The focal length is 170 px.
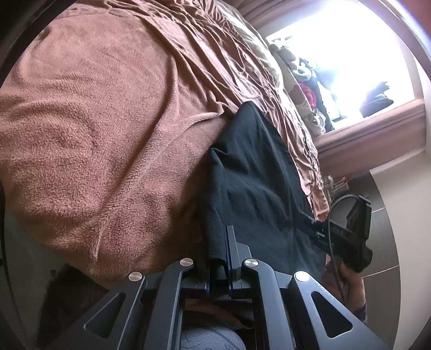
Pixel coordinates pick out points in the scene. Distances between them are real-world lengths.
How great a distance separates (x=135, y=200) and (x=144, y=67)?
153 millimetres

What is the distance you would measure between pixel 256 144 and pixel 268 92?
463 mm

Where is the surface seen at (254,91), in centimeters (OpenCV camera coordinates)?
(11.5, -29.1, 44.5)

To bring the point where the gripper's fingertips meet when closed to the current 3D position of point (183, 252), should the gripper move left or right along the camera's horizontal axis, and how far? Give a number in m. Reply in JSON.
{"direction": "left", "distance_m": 0.025}

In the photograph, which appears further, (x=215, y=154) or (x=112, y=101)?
(x=215, y=154)

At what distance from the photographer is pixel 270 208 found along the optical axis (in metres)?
0.20

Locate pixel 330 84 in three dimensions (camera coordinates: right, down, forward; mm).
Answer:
(1418, -1260, 1408)

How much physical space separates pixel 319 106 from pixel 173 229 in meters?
2.01

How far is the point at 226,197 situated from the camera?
149mm

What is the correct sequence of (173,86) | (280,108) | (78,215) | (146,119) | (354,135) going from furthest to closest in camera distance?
(354,135) > (280,108) > (173,86) > (146,119) > (78,215)

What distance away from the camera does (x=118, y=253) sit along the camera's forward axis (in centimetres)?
7.9

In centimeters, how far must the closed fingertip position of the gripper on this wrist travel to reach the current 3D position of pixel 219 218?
2.4

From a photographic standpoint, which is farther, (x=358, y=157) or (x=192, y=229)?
(x=358, y=157)

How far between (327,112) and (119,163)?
2098mm

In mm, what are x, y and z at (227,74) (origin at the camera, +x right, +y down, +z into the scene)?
(26, -274, 340)

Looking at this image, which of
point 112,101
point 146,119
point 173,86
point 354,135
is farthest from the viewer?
point 354,135

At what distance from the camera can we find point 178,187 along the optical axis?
13.1 centimetres

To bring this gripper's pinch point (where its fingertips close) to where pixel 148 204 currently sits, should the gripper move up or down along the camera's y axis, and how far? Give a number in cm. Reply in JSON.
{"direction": "up", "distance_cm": 2.2}

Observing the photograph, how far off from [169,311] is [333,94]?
8.191 feet

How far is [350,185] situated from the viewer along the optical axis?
1.60 meters

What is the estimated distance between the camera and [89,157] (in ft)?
0.26

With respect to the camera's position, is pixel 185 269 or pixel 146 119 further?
pixel 146 119

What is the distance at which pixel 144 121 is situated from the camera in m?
0.12

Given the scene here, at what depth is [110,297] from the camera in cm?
4.7

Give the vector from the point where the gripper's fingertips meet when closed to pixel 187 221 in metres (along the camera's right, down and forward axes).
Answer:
(-0.023, -0.007, -0.003)

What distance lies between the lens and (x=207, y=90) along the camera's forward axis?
0.22 m

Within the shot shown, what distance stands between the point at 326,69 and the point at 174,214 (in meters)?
2.23
